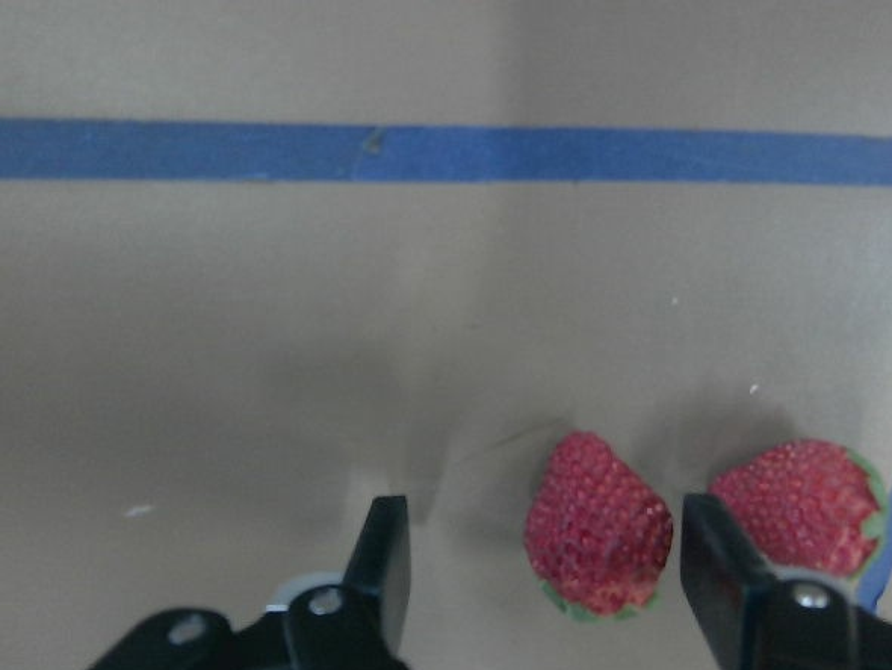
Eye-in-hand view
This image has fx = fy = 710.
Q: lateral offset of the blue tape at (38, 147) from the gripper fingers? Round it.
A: Close to 9 cm left.
